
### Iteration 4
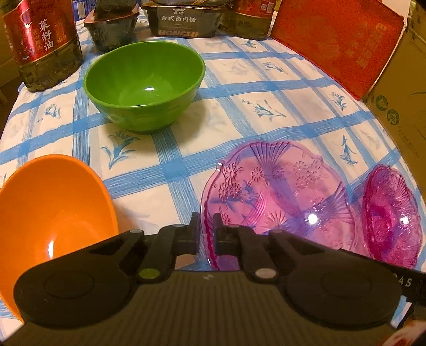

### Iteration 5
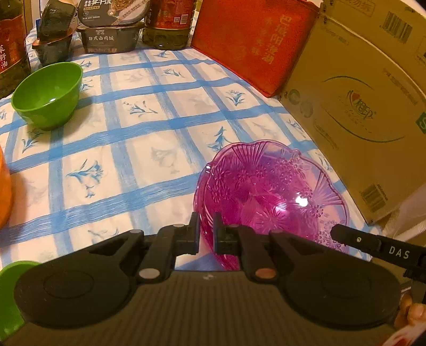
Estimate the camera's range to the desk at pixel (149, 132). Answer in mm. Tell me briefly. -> The depth at the desk at pixel (149, 132) is 320mm.
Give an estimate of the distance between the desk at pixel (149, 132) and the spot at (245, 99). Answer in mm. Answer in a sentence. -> The spot at (245, 99) lies at a distance from the desk at pixel (149, 132) of about 242mm.
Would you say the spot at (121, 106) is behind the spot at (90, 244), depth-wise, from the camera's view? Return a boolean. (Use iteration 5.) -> True
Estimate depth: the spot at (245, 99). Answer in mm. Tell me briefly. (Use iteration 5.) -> Measured from the camera, the spot at (245, 99) is 439mm away.
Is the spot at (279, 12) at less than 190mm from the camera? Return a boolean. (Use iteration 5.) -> False
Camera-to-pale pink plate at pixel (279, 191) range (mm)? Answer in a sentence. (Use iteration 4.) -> From where the picture was taken, the pale pink plate at pixel (279, 191) is about 226mm away.
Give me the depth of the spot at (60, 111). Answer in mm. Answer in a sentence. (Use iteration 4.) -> Looking through the camera, the spot at (60, 111) is about 254mm away.
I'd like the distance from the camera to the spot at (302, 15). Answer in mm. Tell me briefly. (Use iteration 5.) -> The spot at (302, 15) lies at roughly 297mm from the camera.
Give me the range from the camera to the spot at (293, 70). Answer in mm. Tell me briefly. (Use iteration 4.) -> The spot at (293, 70) sits 386mm from the camera.
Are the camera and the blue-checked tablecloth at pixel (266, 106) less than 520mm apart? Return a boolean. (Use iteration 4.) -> True
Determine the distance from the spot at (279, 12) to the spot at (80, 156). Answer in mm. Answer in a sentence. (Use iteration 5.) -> The direct distance between the spot at (279, 12) and the spot at (80, 156) works out to 499mm.
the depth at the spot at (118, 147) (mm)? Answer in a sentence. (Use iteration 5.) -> The spot at (118, 147) has a depth from the camera of 291mm.
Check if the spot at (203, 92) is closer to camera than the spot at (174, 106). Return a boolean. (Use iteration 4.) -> False
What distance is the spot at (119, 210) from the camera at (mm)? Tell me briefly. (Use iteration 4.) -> The depth at the spot at (119, 210) is 195mm.
